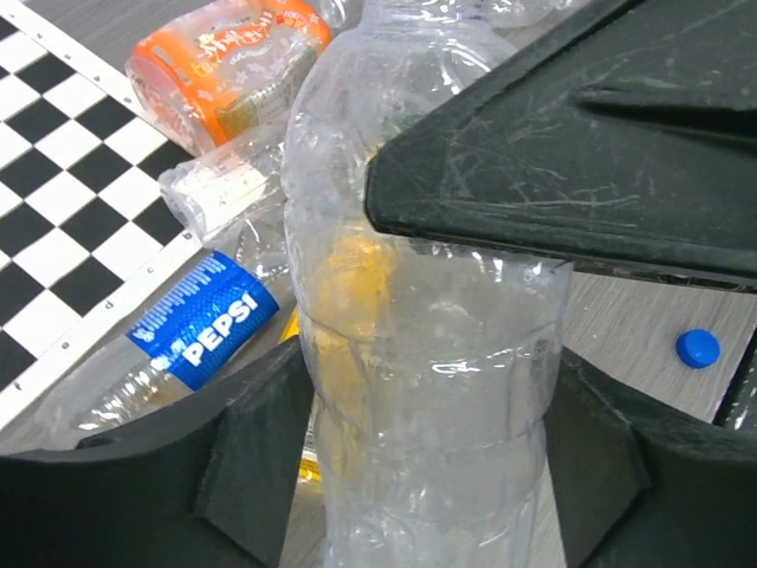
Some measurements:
If the blue cap at x=698, y=348 and the bottle at x=429, y=316 swapped places, which way would the bottle at x=429, y=316 have to move across the image, left or right? Answer in JSON. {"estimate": "right"}
If someone behind the camera can't find the blue cap at x=698, y=348, should I say check to the right or left of the bottle at x=429, y=316? Answer in JSON. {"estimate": "right"}
